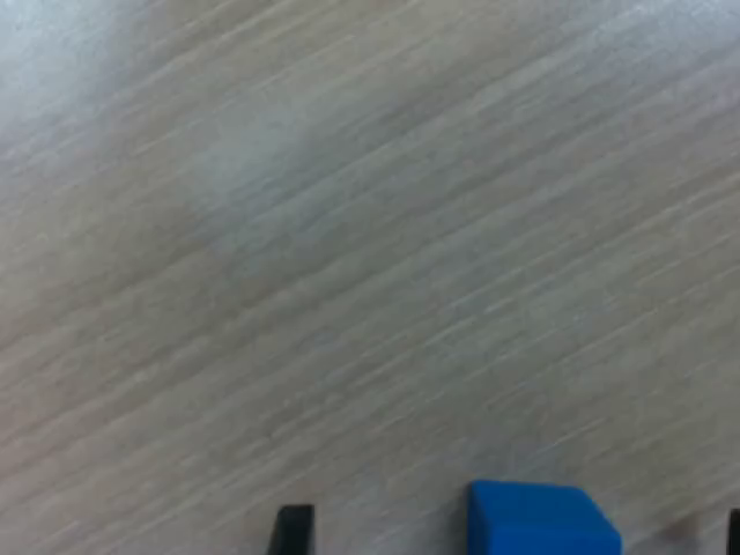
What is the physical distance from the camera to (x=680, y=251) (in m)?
0.16

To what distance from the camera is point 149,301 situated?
6.13 inches

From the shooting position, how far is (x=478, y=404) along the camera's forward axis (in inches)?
6.23

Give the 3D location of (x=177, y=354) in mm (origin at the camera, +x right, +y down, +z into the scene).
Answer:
(-42, 17, 157)

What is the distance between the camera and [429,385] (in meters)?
0.16

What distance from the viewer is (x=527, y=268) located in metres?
0.16

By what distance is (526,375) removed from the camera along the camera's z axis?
158mm

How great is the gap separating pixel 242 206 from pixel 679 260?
96mm

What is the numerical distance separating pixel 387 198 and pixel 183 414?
6.6 cm

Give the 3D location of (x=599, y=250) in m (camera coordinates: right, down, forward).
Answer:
(0.051, -0.006, 0.156)

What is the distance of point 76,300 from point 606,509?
12.6 centimetres

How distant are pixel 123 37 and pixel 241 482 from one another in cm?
10.0

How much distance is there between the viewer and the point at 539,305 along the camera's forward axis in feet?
0.51

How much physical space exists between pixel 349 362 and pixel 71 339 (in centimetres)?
6.1

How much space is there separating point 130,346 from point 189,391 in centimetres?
1.6

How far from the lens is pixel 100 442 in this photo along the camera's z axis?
6.22 inches

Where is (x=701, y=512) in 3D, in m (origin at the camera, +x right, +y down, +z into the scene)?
(0.075, 0.052, 0.161)

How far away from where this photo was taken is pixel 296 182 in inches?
6.06
